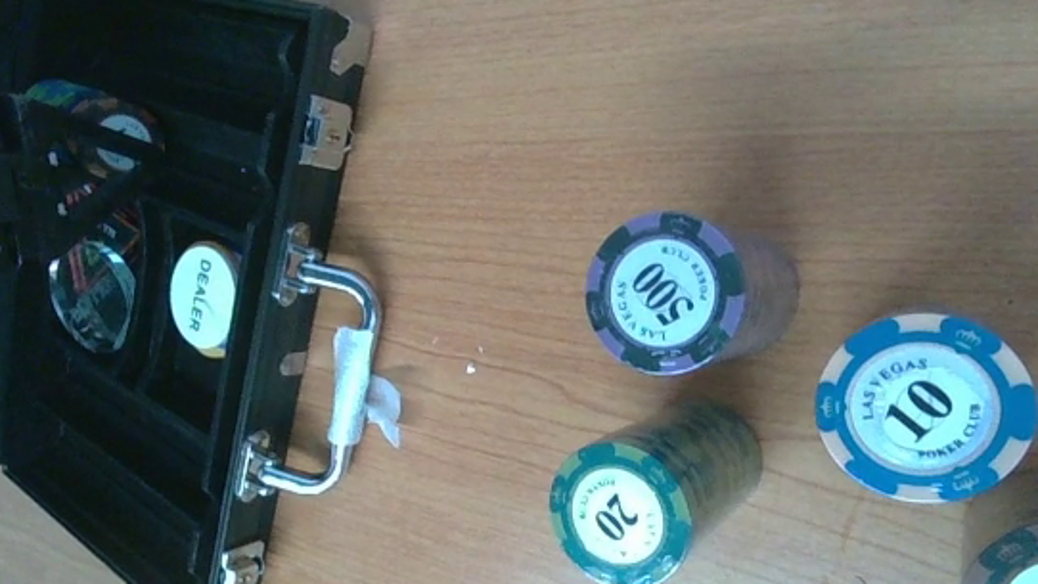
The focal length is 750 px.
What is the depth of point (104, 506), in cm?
41.4
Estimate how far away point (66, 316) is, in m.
0.415
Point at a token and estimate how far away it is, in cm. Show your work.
Location: (925, 399)
Endpoints: (926, 314), (926, 502)
Size in pixels = 502 - 314 = 188 px
Actual size ≈ 3.9 cm
Distance = focal length × actual size / size in pixels = 750 × 3.9 / 188 = 15.6 cm
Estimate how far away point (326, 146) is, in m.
0.294
